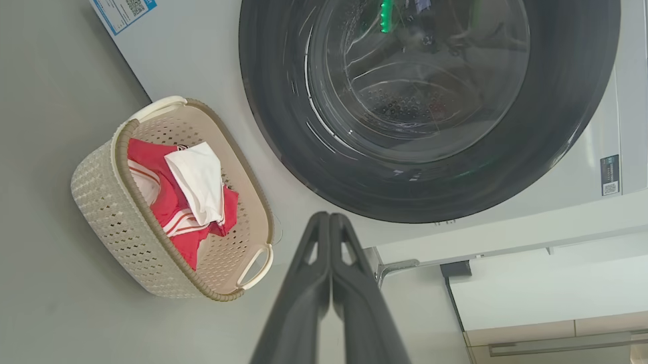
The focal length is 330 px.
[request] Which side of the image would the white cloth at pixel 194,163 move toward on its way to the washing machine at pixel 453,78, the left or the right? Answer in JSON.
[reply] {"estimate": "right"}
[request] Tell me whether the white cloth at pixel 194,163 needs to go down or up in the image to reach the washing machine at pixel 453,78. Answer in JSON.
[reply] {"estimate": "up"}
